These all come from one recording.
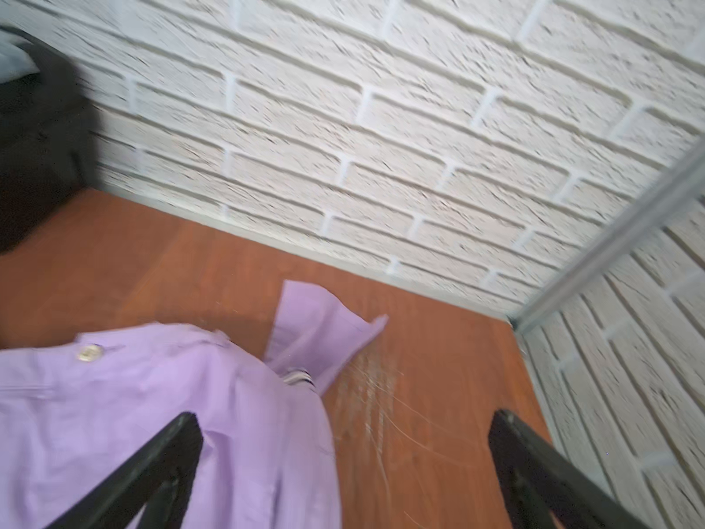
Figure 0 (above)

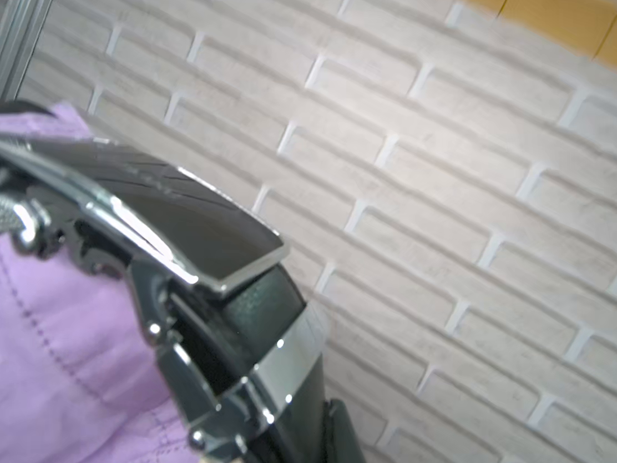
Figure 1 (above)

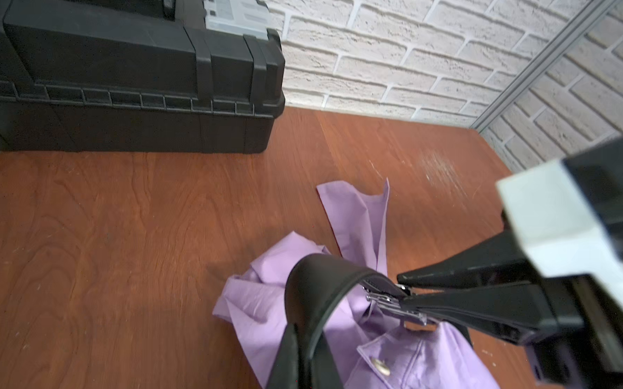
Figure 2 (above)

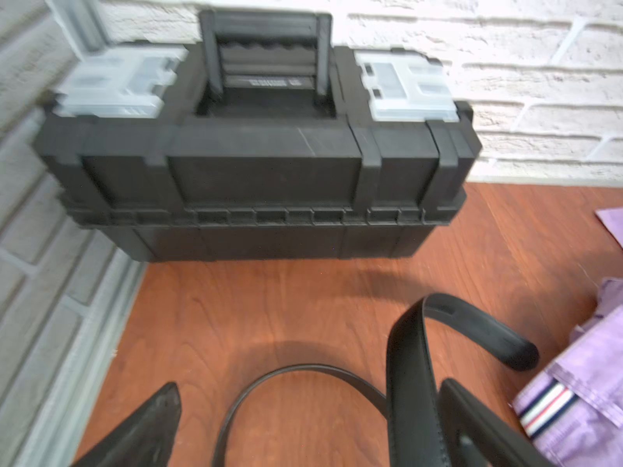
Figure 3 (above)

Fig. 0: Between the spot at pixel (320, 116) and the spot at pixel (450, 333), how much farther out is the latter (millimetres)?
108mm
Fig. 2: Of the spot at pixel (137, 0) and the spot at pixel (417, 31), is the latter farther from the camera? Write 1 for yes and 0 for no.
1
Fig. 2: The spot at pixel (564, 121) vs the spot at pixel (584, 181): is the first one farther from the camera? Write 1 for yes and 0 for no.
1
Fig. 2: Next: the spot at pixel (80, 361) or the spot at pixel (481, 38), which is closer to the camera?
the spot at pixel (80, 361)
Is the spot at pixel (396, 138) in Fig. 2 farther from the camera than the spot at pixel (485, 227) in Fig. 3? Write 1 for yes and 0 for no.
1
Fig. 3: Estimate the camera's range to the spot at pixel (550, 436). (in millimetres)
244mm
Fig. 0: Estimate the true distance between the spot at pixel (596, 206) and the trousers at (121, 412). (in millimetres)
602mm
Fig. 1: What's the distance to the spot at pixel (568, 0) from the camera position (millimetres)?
465mm
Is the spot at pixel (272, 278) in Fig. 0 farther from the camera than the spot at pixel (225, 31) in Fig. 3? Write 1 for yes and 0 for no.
1
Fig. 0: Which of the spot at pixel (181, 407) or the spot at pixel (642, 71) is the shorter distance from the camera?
the spot at pixel (181, 407)
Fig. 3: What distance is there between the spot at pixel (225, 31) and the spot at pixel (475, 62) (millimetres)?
341mm
